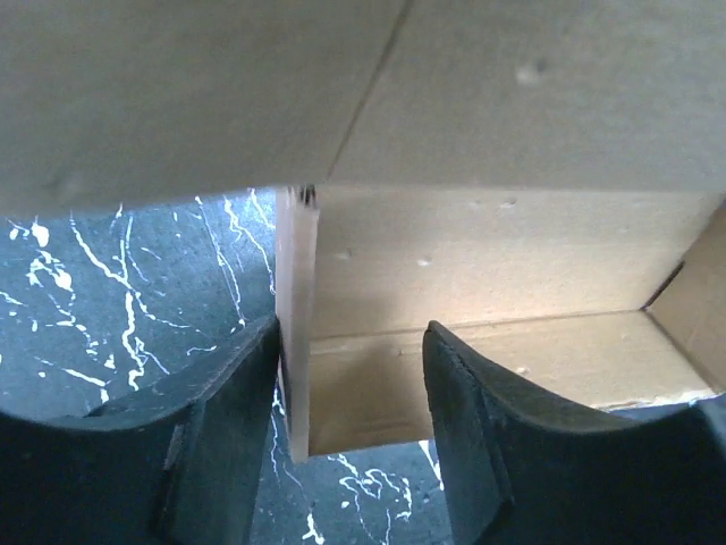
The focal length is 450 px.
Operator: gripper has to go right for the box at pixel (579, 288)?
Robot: Yes
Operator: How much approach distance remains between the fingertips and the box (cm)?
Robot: The approach-axis offset between the TCP and the box is 3.8 cm.
